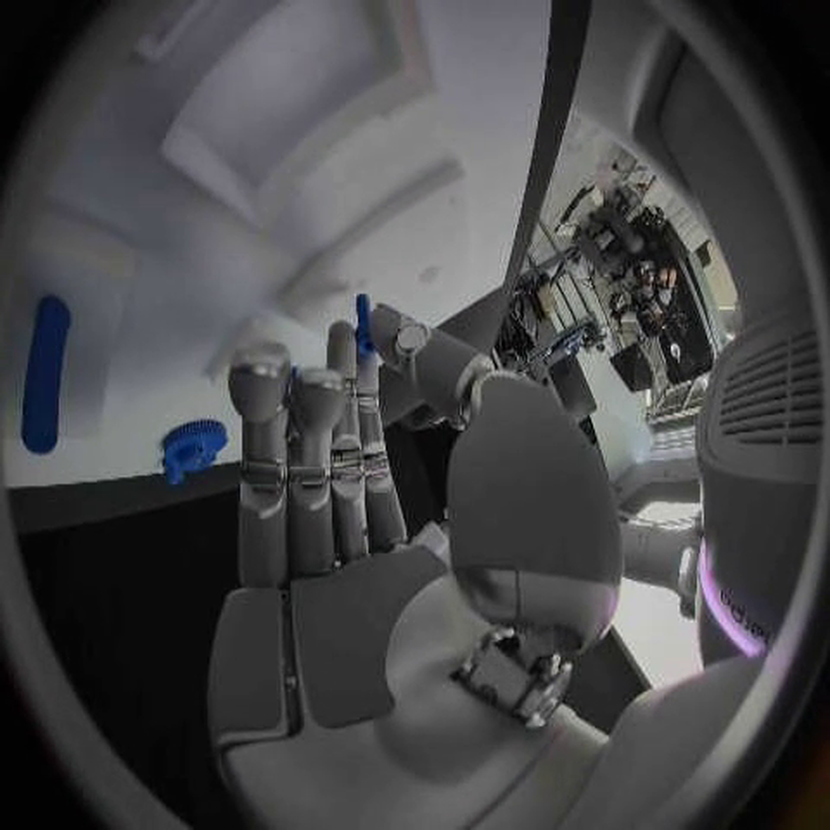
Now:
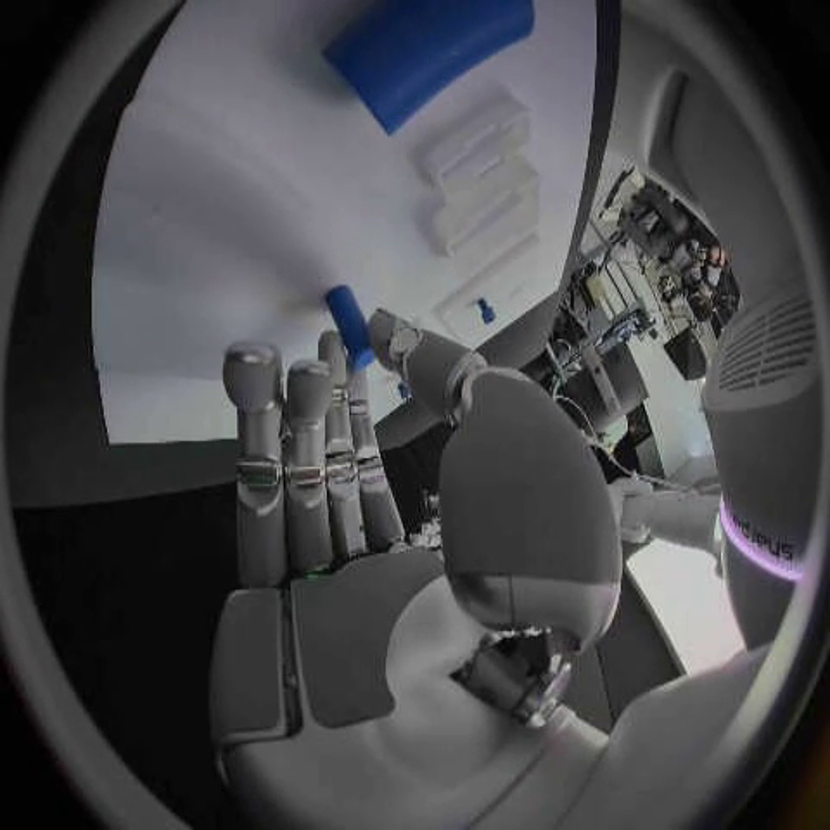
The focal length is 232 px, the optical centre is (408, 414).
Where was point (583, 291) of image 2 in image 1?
[534, 302]
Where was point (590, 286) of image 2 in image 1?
[541, 297]
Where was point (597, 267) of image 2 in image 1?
[549, 278]
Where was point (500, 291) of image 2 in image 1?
[403, 272]
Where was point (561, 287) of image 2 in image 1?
[507, 283]
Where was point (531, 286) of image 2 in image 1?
[461, 271]
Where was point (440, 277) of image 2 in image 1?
[260, 241]
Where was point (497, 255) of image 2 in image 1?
[377, 196]
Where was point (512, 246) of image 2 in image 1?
[410, 182]
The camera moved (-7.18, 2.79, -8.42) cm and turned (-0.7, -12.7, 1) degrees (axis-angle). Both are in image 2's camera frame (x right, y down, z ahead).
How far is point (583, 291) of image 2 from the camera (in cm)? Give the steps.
Match in image 1: (534, 302)
Lens distortion: too large to triangulate
Estimated depth ≈ 103.0 cm
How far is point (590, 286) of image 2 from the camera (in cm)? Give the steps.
Match in image 1: (541, 297)
Lens distortion: too large to triangulate
Estimated depth ≈ 95.7 cm
